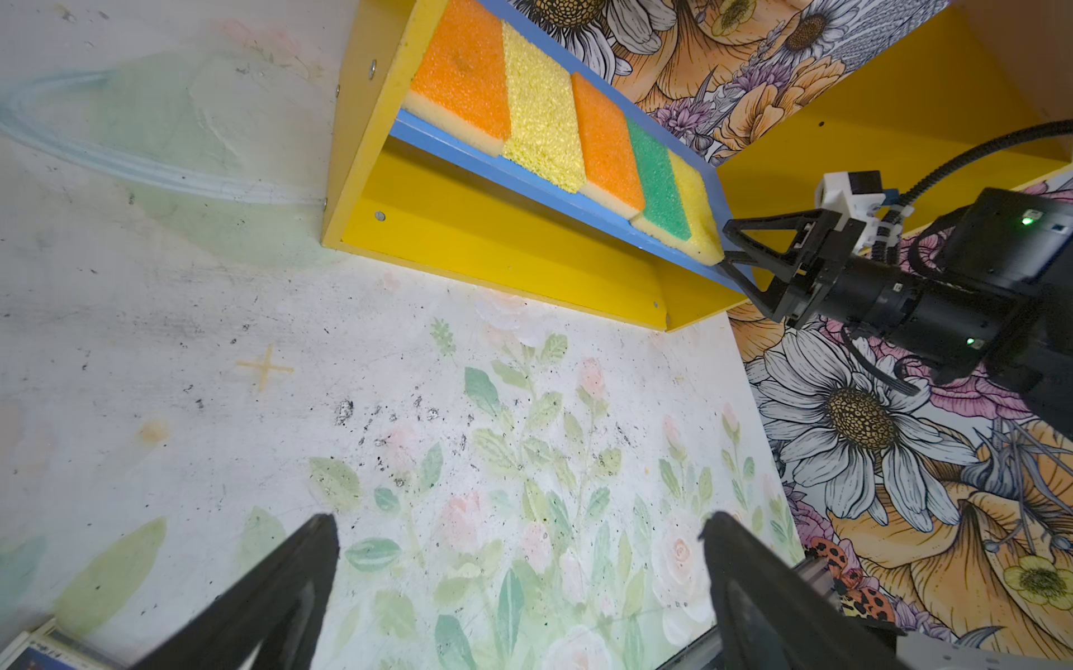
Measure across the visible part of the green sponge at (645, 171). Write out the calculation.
Actual size ≈ 12.5 cm
Endpoints: (630, 120), (666, 244)
Apparent size = √((666 - 630)² + (244 - 120)²) = 129 px
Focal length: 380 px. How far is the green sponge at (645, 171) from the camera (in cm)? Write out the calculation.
Distance from the camera = focal length · actual size / apparent size = 380 · 12.5 / 129 = 36.8 cm
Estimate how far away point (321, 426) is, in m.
0.269
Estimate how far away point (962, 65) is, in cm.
37.7
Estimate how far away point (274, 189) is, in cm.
30.6
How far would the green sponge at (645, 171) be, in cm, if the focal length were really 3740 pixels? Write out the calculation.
Distance from the camera = focal length · actual size / apparent size = 3740 · 12.5 / 129 = 362.4 cm
